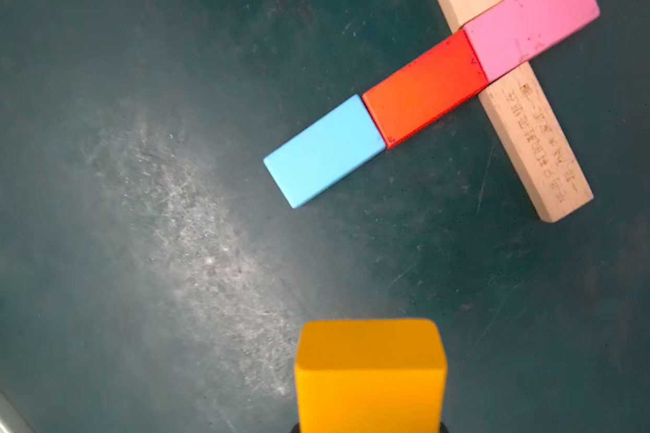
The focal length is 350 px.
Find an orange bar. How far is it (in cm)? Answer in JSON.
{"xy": [370, 374], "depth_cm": 7.0}
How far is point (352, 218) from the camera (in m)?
0.203
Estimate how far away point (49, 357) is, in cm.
21.4
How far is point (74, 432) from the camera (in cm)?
22.0
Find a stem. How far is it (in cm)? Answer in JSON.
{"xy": [423, 87], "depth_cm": 17.9}
